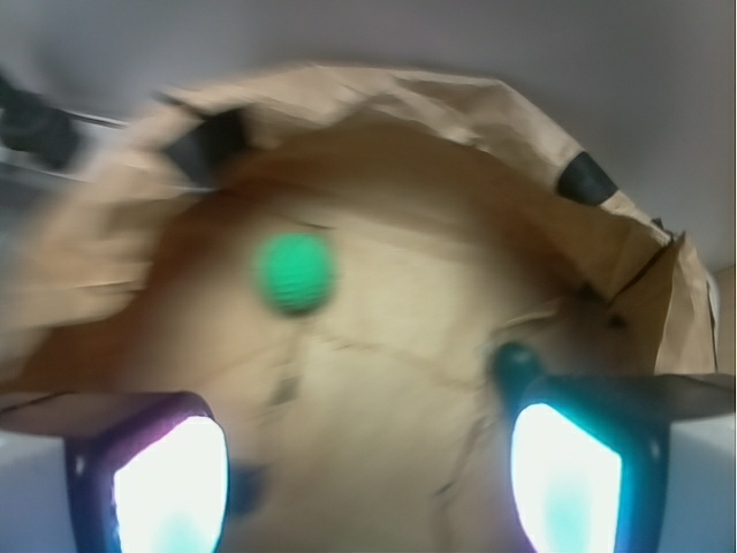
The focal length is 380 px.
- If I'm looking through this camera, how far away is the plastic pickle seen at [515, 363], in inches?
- Maybe 8 inches.
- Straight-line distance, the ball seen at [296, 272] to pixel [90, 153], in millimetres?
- 177 millimetres
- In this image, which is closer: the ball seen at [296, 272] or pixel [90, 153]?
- Going with the ball seen at [296, 272].
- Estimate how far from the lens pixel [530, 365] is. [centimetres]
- 20 centimetres, roughly.
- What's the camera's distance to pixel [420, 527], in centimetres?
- 19 centimetres from the camera.
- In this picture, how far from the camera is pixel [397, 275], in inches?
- That's 9 inches.
